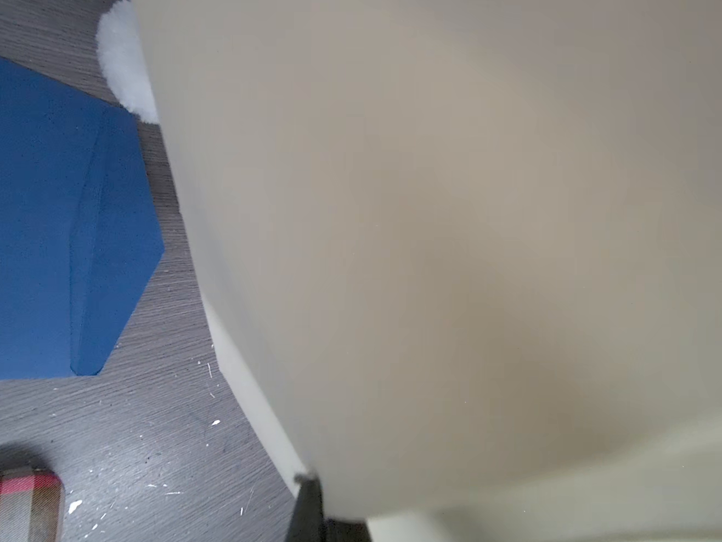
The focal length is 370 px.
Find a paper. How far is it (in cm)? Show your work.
Pixel: (27, 245)
Endpoints: (7, 378), (55, 81)
Span in the image = √((55 - 7)² + (378 - 81)²) = 301 px
True span ≈ 21.9 cm
Depth = focal length × true span / span in the image = 370 × 21.9 / 301 = 26.9 cm
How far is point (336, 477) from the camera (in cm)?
9.2
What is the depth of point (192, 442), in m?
0.390
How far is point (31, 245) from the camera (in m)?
0.284
